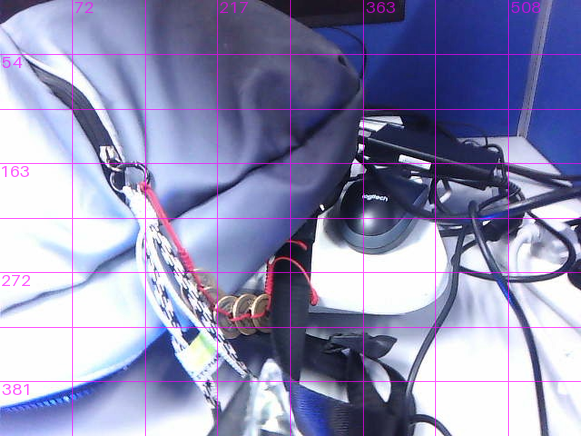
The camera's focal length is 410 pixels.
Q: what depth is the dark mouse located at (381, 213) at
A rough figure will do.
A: 13 inches
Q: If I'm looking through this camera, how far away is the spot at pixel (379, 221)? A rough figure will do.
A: 13 inches
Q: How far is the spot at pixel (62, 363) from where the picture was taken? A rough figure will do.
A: 9 inches
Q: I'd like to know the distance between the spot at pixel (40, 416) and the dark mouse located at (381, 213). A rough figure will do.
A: 11 inches
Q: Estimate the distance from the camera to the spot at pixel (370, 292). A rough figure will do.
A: 11 inches
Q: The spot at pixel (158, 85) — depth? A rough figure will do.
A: 12 inches
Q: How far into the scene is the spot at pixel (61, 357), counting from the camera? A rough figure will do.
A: 9 inches
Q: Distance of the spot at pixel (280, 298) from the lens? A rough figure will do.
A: 10 inches
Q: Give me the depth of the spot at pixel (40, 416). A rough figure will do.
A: 11 inches
